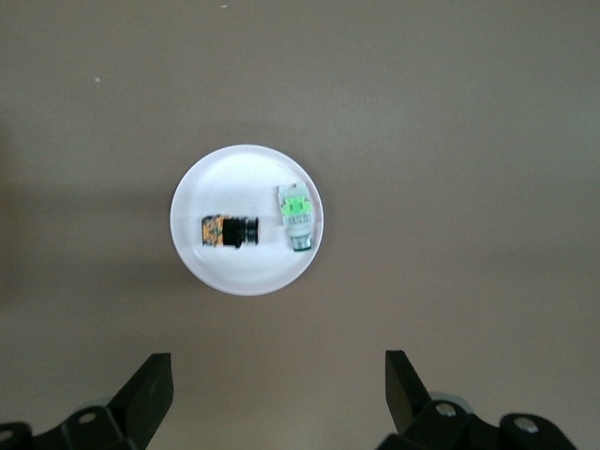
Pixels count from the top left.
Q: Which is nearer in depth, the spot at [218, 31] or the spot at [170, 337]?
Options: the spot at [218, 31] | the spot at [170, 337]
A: the spot at [218, 31]
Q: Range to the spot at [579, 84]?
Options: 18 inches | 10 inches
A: 18 inches
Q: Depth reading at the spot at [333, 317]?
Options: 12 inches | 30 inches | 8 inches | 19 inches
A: 19 inches
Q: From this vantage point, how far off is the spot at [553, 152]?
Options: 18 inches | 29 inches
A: 18 inches
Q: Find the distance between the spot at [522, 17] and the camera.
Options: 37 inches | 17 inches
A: 17 inches
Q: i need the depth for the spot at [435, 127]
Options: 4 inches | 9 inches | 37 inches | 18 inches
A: 18 inches
